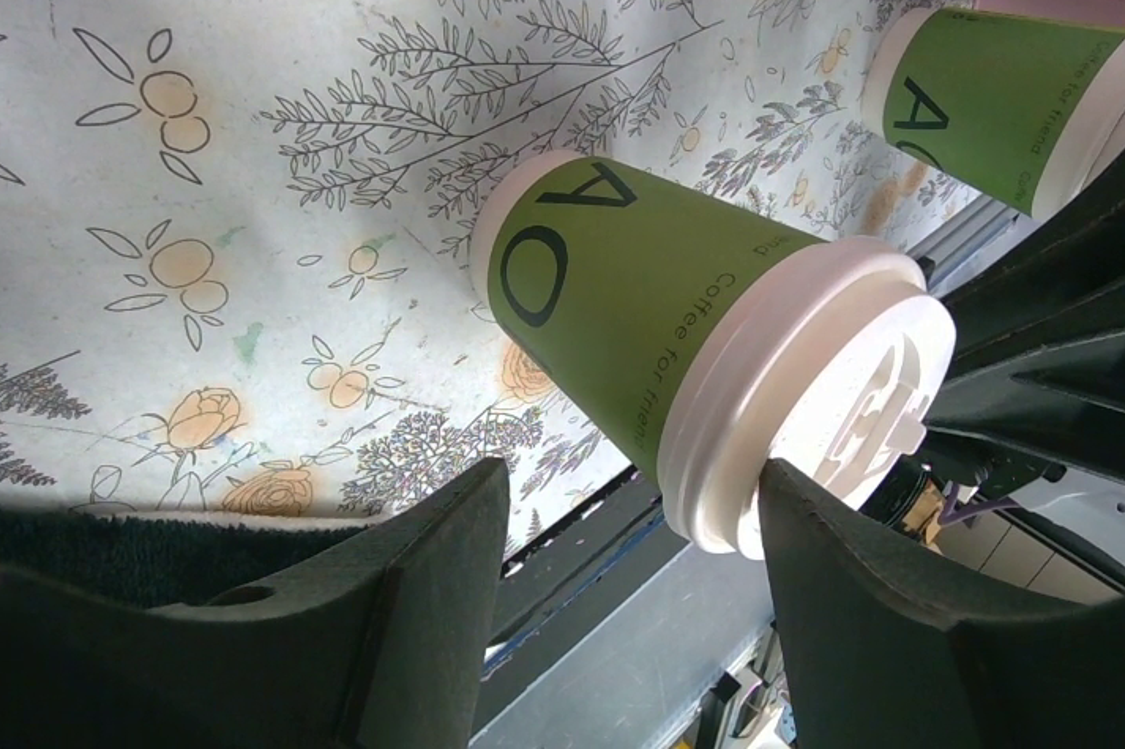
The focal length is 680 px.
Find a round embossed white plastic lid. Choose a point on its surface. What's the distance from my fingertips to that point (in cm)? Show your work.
Where the fingertips would meet: pixel (635, 463), depth: about 14.9 cm
Round embossed white plastic lid: pixel (821, 363), depth: about 13.8 cm
Ahead = object depth - fingertip depth = 13.8 - 14.9 = -1.1 cm
Right of the fingertips: about 3.8 cm
Down from the fingertips: about -2.2 cm
Total distance = sqrt(ahead^2 + right^2 + down^2) = sqrt((-1.1)^2 + 3.8^2 + (-2.2)^2) = 4.5 cm
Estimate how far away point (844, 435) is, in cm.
17.1
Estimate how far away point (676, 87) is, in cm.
23.6
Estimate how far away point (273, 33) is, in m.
0.14
